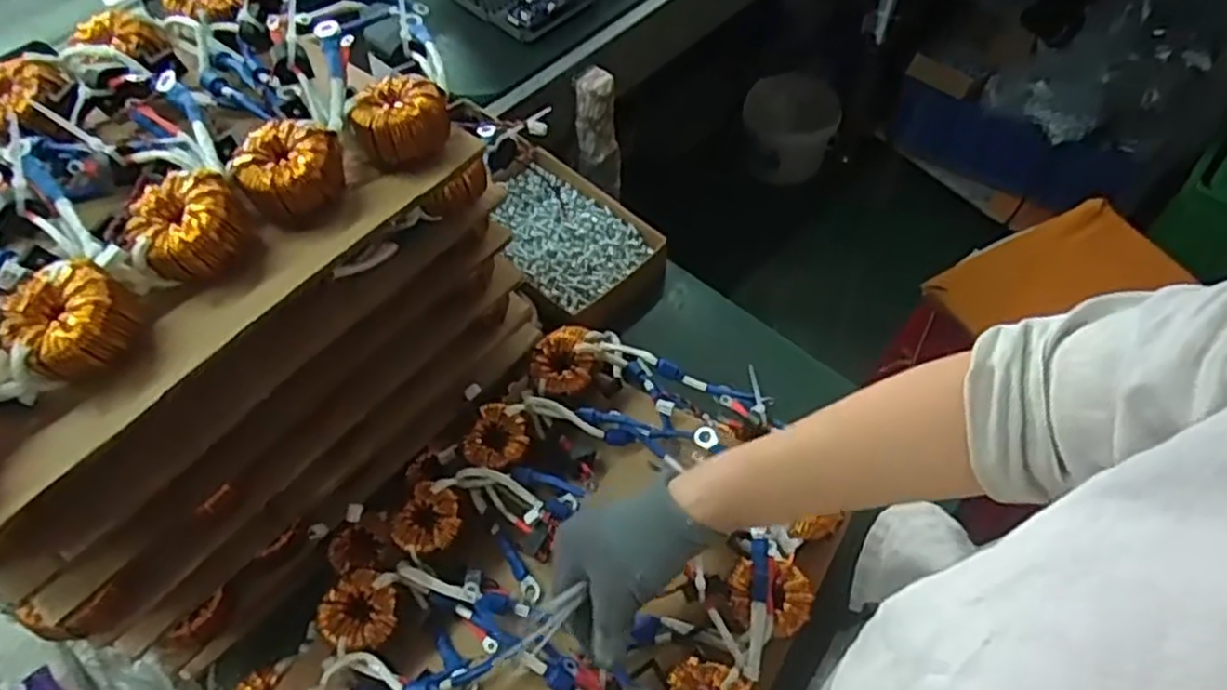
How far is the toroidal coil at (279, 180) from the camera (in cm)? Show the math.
Endpoints: (228, 171), (344, 171)
Real size ≈ 7.3 cm
Apparent size = 344 - 228 = 116 px
Focal length ≈ 740 px
Depth = focal length · real size / apparent size = 740 · 7.3 / 116 = 46.6 cm
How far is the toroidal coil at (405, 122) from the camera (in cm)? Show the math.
Endpoints: (348, 122), (450, 122)
Real size ≈ 6.9 cm
Apparent size = 450 - 348 = 102 px
Depth = focal length · real size / apparent size = 740 · 6.9 / 102 = 50.1 cm
